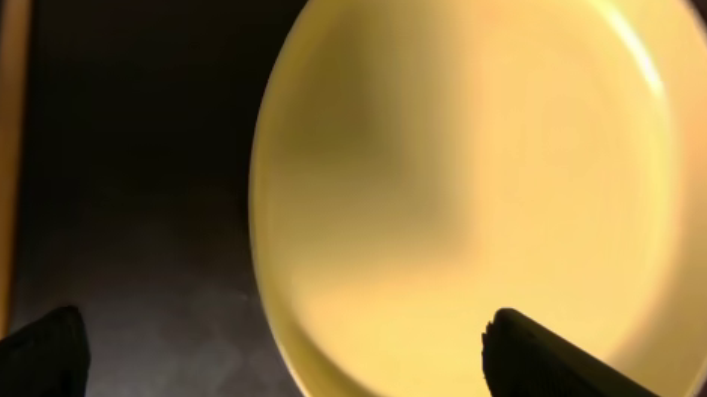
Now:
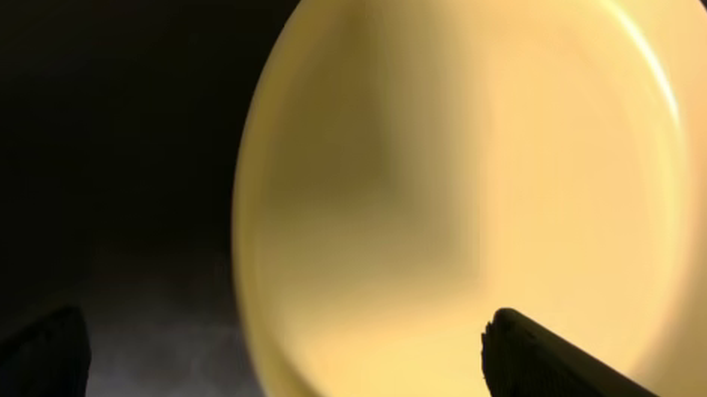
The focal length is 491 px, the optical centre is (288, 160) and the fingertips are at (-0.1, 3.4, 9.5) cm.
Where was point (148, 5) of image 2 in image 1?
[172, 3]
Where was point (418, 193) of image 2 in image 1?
[414, 168]
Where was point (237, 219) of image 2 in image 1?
[253, 183]
